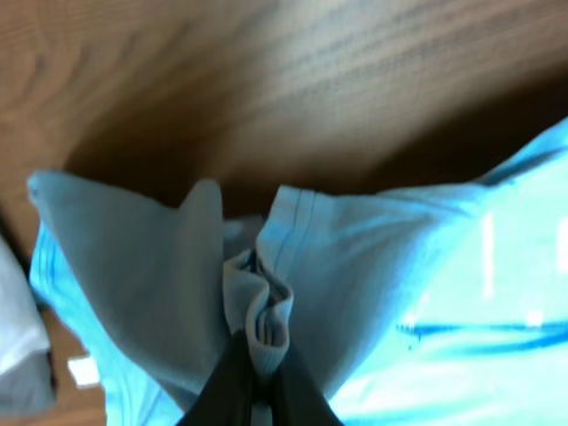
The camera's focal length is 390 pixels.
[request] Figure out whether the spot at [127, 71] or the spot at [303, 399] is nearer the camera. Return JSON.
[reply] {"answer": "spot at [303, 399]"}
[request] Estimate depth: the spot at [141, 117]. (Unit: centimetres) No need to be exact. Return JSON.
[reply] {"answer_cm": 24}
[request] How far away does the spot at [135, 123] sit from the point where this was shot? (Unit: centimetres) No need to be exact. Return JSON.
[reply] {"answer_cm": 24}
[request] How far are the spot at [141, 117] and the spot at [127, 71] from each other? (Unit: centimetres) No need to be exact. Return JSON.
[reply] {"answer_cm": 3}
